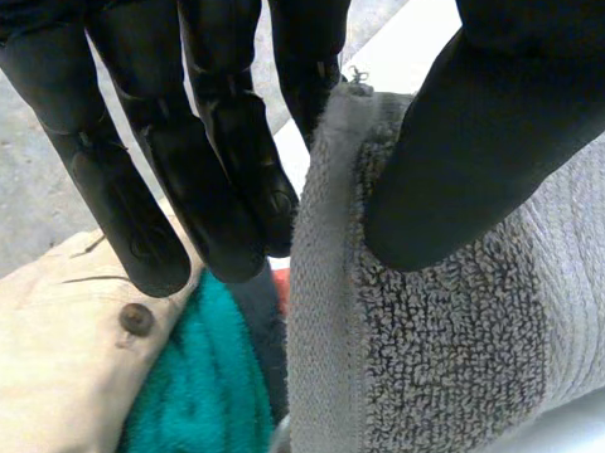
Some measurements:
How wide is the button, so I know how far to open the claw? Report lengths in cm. 1.5 cm
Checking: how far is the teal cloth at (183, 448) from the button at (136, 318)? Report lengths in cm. 6.3 cm
